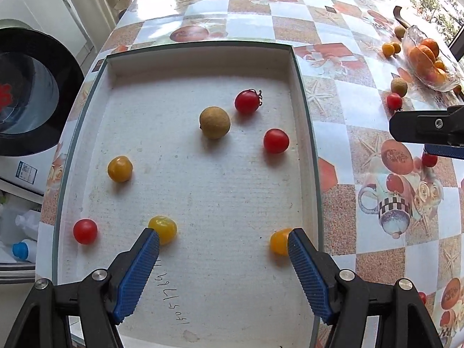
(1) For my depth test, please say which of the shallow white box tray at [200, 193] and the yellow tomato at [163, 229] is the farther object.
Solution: shallow white box tray
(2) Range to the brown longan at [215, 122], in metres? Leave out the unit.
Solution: 0.173
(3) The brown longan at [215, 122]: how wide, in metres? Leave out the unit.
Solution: 0.026
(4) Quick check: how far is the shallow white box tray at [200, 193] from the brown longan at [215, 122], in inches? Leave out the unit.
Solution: 2.4
